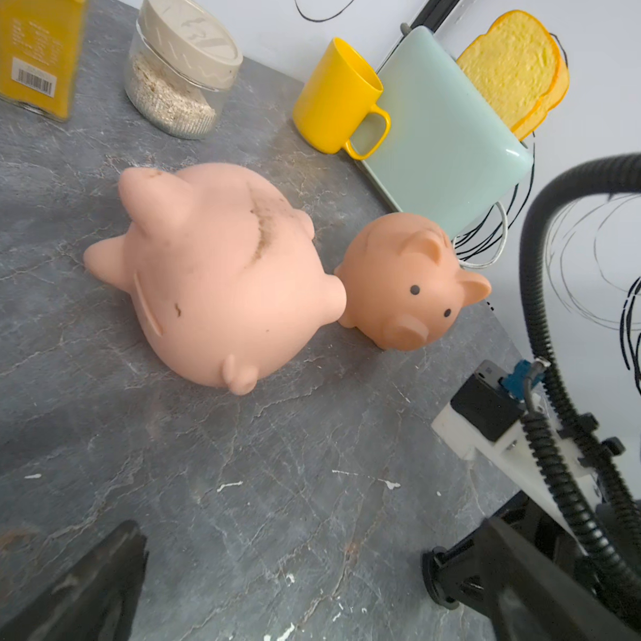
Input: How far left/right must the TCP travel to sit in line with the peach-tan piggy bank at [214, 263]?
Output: left by 0.040 m
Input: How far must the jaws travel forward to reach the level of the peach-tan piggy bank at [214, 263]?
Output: 0.083 m
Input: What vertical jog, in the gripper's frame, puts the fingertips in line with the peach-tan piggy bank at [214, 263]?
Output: up by 0.041 m
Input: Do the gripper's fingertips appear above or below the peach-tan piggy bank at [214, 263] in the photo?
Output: below
